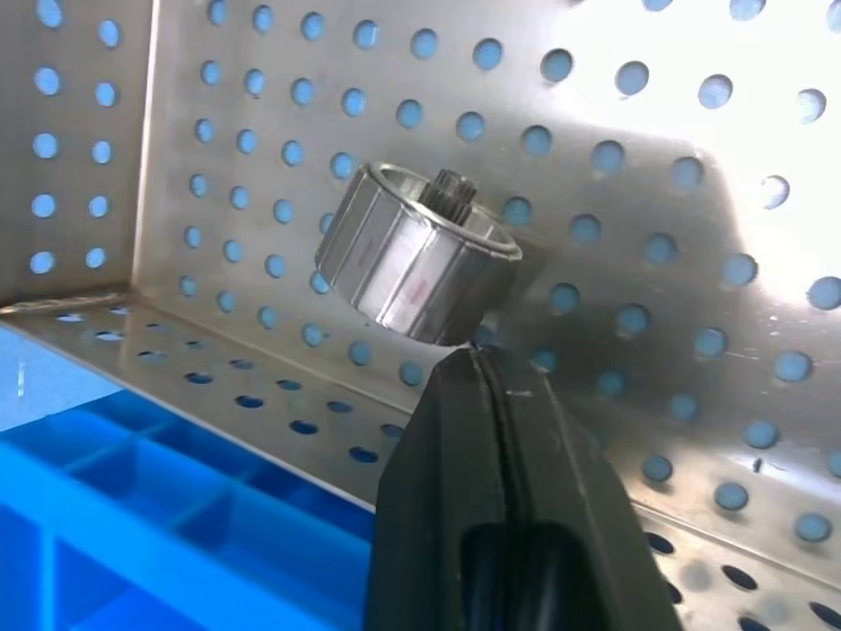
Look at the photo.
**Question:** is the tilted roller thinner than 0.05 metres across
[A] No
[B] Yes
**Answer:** B

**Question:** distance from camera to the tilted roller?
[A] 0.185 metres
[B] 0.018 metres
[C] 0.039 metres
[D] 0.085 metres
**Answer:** D

